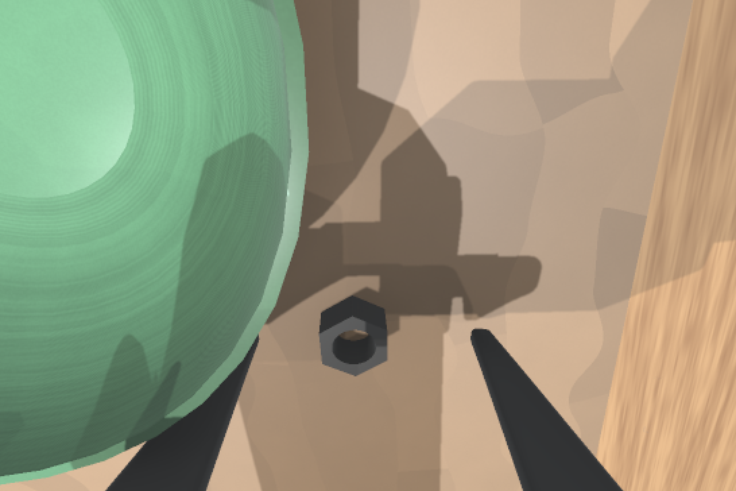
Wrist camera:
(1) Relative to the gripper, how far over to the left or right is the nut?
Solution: left by 0.5 centimetres
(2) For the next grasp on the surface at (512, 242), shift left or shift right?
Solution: right
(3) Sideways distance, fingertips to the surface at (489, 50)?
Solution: right by 3.9 centimetres
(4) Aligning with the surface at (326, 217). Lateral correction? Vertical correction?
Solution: left by 1.4 centimetres and up by 4.6 centimetres
